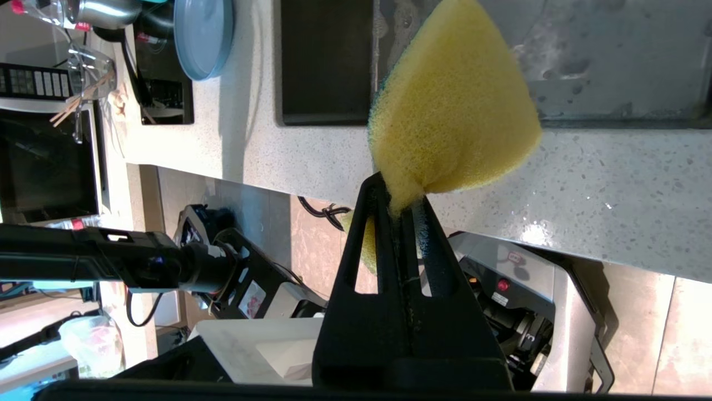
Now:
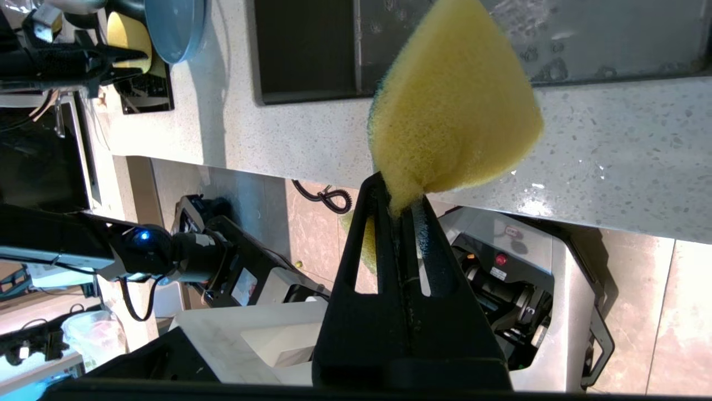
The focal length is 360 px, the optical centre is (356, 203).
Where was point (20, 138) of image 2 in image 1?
[35, 141]
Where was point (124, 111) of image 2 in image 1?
[142, 121]
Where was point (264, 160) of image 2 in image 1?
[281, 178]
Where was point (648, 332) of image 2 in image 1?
[648, 365]
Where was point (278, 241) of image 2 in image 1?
[279, 255]
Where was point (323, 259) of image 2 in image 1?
[324, 276]
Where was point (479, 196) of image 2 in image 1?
[491, 226]
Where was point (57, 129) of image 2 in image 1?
[75, 135]
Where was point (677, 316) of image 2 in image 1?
[678, 351]
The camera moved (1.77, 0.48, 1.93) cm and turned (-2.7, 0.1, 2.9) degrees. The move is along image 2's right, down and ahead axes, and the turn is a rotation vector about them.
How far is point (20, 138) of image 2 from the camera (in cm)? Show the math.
Same point in image 1: (35, 141)
Lens distortion: small
Without the rotation = (35, 141) rotated by (2.7, -0.1, -2.9) degrees = (28, 140)
Disparity in x = 28 − 20 = 8 px, too small to triangulate
Depth ≈ 112.7 cm
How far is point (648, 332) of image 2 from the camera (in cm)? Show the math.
Same point in image 1: (648, 365)
Lens distortion: small
Without the rotation = (648, 365) rotated by (2.7, -0.1, -2.9) degrees = (649, 330)
Disparity in y = 330 − 332 = -2 px, too small to triangulate
Depth ≈ 99.0 cm
